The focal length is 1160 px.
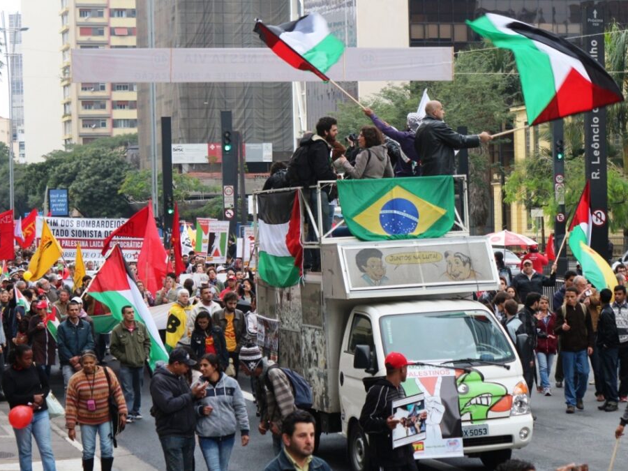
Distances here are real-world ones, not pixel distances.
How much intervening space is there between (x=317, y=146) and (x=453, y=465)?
3.85m

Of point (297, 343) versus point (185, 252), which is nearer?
point (297, 343)

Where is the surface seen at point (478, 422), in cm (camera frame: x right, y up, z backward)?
(161, -183, -1141)

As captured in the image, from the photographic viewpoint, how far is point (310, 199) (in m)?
13.2

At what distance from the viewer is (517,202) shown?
63057 millimetres

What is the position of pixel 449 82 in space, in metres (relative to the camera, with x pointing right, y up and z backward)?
(7.21, 8.12, -61.92)

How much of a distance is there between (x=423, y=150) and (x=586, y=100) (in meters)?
2.13

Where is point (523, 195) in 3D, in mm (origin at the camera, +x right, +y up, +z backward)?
(10626, 2016, -59174)

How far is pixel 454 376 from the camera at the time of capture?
11.4 metres

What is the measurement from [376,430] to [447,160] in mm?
5662

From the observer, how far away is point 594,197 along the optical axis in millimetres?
27834

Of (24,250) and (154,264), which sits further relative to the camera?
(24,250)

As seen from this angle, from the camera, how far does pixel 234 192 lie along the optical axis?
39.5 meters

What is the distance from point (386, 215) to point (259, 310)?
3415 mm

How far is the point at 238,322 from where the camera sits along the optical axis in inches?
685

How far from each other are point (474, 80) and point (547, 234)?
9.59 m

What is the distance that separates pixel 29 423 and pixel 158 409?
1.68 m

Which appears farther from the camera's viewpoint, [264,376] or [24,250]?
[24,250]

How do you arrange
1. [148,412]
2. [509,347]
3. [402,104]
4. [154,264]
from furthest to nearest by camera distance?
[402,104], [154,264], [148,412], [509,347]

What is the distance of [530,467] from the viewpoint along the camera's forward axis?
5099mm

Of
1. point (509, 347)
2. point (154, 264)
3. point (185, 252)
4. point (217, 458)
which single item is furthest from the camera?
point (185, 252)

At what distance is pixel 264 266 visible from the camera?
15146 millimetres

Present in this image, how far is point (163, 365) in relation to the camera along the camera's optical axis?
1058 centimetres
